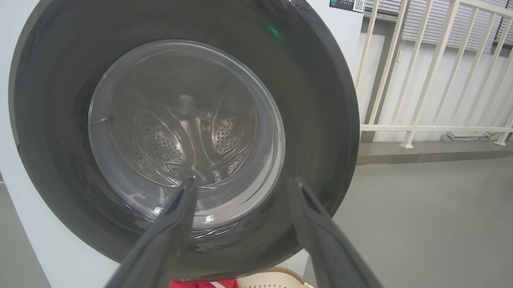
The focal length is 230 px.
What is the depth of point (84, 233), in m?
0.390
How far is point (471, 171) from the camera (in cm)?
158.7
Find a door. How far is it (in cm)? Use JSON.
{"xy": [316, 92], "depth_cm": 30.8}
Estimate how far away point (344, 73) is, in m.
0.280
